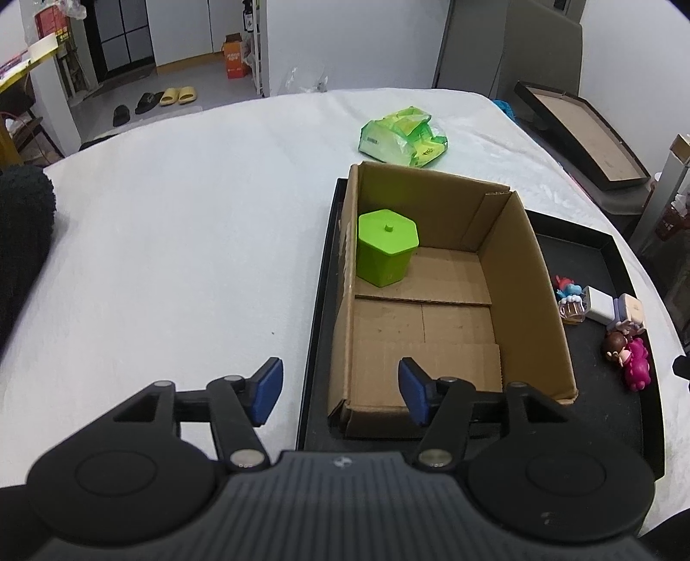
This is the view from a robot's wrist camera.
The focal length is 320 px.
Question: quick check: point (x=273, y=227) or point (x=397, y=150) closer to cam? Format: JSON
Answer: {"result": "point (x=273, y=227)"}

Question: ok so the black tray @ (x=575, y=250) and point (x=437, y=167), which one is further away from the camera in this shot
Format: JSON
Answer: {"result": "point (x=437, y=167)"}

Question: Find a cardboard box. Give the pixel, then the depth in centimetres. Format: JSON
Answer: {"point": [530, 276], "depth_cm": 22}

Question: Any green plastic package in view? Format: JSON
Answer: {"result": true}

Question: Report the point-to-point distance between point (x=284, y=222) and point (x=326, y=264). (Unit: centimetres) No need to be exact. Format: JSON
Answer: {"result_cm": 9}

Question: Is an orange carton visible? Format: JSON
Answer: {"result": true}

